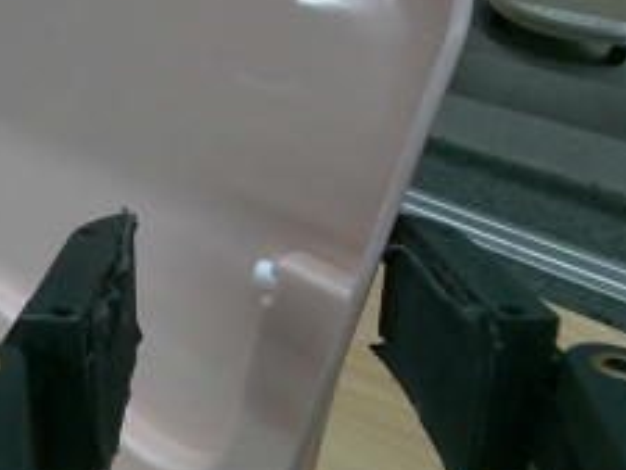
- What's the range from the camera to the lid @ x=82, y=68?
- 15.2 cm
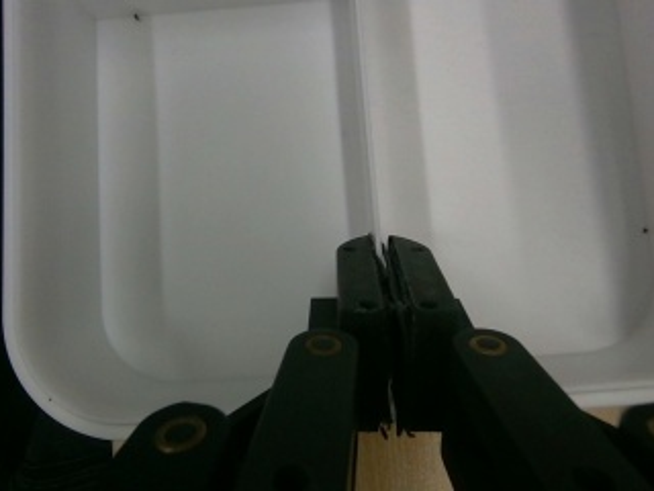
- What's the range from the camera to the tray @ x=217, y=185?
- 12.8 cm
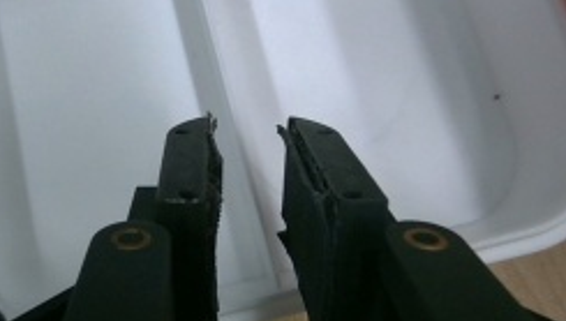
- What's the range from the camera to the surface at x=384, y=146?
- 14.3 cm
